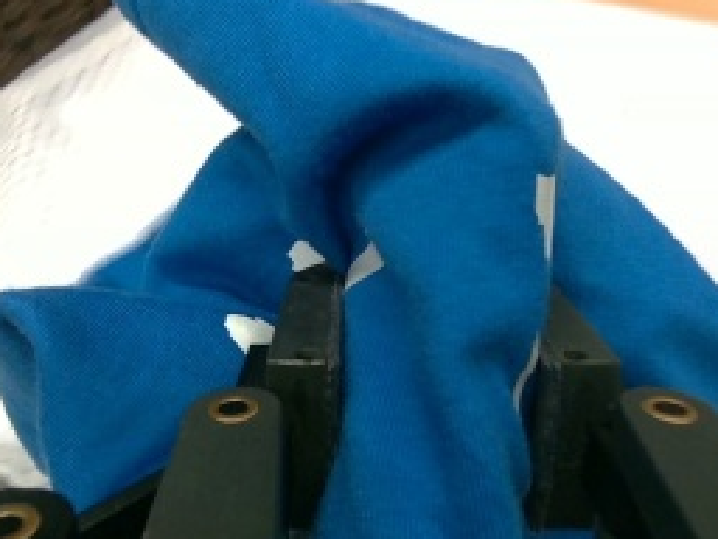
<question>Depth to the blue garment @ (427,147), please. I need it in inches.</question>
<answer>3in</answer>
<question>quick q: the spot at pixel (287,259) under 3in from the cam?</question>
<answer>No</answer>
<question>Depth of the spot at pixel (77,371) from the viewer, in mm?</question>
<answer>105mm</answer>
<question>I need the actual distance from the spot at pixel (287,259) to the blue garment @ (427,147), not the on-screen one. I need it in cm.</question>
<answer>5cm</answer>
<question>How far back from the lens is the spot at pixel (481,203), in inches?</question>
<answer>3in</answer>
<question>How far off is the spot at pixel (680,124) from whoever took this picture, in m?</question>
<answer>0.28m</answer>
